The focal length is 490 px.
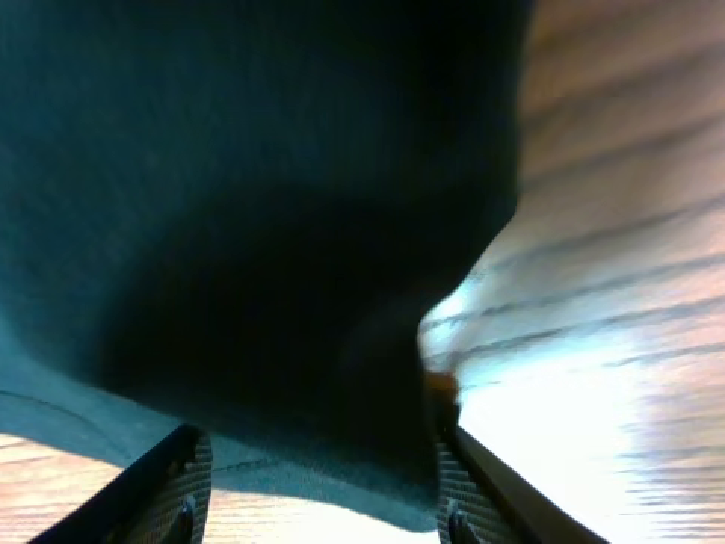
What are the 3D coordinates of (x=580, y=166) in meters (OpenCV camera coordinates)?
(0.030, -0.015, 0.071)

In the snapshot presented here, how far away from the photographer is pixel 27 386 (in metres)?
0.115

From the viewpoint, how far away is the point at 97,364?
104mm

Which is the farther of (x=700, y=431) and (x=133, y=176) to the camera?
(x=700, y=431)

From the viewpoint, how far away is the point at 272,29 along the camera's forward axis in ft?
0.199

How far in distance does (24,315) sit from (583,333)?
0.361 ft

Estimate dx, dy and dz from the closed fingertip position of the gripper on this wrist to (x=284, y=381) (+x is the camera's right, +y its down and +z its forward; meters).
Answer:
(-0.007, -0.012, 0.004)

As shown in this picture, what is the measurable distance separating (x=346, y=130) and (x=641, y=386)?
2.80 inches

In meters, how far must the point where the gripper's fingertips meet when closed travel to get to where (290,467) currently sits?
0.029

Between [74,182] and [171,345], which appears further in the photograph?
[171,345]

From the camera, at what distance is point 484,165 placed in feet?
0.235

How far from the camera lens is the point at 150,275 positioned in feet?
0.288

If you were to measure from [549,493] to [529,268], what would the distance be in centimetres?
6.5

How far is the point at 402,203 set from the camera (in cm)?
7.5

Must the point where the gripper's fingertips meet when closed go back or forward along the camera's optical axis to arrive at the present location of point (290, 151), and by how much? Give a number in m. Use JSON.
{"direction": "back", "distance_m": 0.024}

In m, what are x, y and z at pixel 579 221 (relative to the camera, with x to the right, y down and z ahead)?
(0.032, -0.008, 0.076)

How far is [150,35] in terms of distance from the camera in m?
0.062

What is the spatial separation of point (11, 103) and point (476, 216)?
0.073 meters

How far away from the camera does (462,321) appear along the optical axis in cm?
8.9

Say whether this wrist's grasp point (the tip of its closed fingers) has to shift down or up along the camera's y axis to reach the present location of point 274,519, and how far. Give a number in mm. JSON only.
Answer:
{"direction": "down", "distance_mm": 38}

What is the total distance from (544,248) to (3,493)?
0.620 ft

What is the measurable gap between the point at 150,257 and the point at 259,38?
44 millimetres

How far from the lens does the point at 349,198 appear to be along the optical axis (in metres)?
0.075

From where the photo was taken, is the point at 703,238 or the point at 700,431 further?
the point at 700,431

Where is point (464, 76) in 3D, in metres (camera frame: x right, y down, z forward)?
(0.013, -0.025, 0.064)
